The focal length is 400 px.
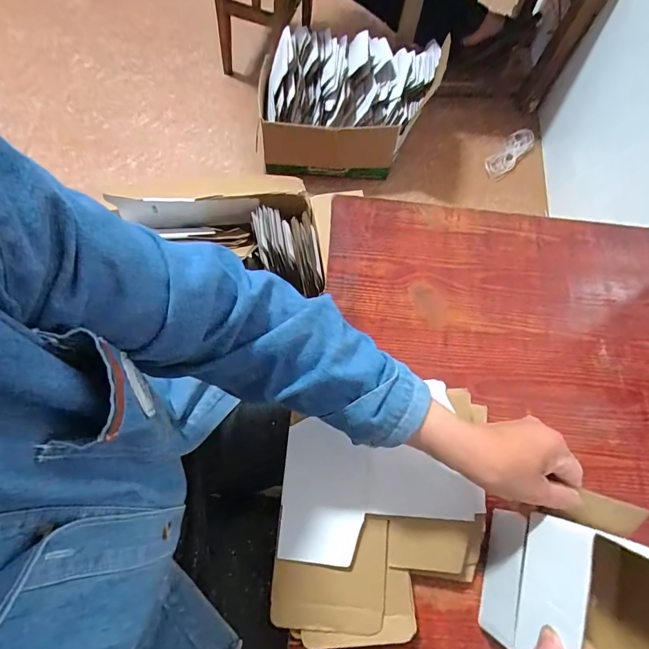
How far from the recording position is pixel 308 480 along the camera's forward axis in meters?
0.436

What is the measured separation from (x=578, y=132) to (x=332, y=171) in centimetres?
74.9

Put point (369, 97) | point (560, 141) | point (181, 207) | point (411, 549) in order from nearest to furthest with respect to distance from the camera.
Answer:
point (411, 549) < point (181, 207) < point (369, 97) < point (560, 141)

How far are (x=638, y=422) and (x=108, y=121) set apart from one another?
5.159 ft

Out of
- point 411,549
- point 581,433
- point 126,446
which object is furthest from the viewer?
point 581,433

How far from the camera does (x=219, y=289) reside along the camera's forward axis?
0.940ft

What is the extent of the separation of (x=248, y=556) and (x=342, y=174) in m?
1.072

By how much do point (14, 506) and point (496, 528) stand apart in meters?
0.452

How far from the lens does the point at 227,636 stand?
41.2 centimetres

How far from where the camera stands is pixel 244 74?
1.465 m

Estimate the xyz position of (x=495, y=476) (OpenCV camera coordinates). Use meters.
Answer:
(0.140, 0.125, 0.332)

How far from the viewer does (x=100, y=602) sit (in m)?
0.237

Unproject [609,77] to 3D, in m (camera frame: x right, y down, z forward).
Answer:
(0.797, -0.689, 1.128)

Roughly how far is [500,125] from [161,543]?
1472 millimetres

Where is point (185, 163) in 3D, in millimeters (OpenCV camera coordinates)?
(-434, -500, 1259)

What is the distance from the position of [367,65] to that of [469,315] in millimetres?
859

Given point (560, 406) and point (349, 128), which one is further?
point (349, 128)

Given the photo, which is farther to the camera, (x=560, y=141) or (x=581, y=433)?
(x=560, y=141)

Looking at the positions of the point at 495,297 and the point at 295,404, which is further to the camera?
the point at 495,297

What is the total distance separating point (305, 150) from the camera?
115.8 centimetres

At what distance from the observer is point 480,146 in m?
1.318

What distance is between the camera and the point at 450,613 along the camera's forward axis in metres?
0.425

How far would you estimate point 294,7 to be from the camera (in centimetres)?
122.8
